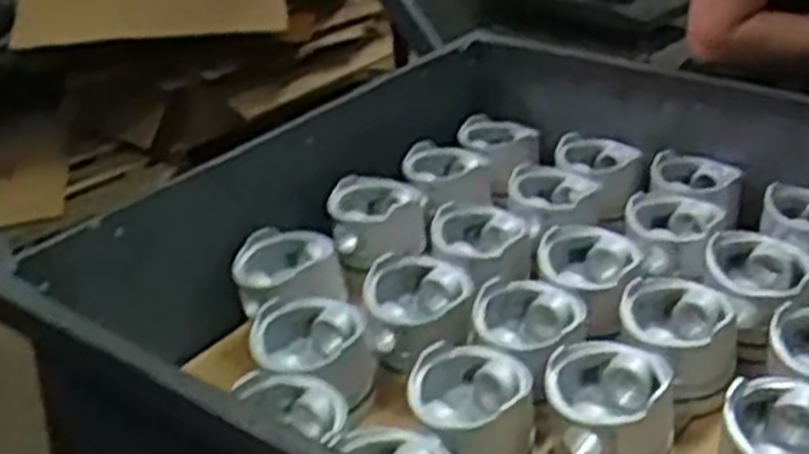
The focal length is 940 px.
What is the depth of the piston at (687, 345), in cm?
90.2
